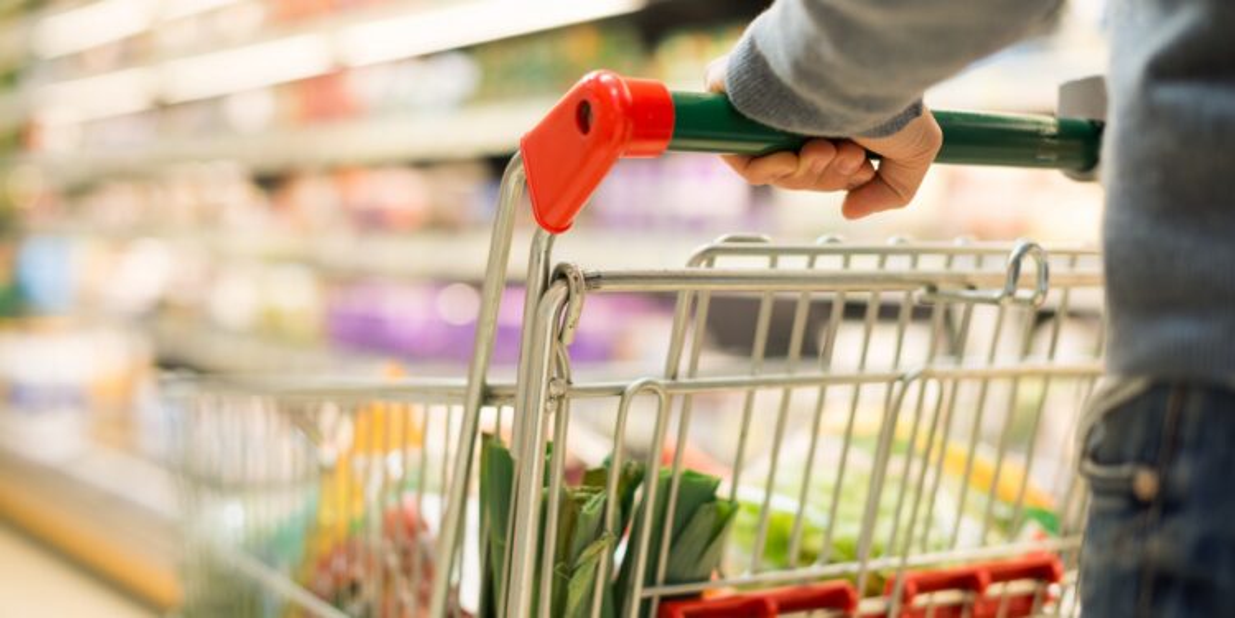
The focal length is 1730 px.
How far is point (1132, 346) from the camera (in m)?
0.679
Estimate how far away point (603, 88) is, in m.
0.774
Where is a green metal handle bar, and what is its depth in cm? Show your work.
Location: (955, 126)
Edges: (675, 126), (1100, 145)
Size in pixels = √((1100 − 675)² + (145 − 126)²) = 425 px
Real size ≈ 22.0 cm
Depth = focal length × real size ÷ size in pixels = 1730 × 22.0 ÷ 425 = 89.6 cm
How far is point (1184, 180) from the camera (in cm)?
66.7
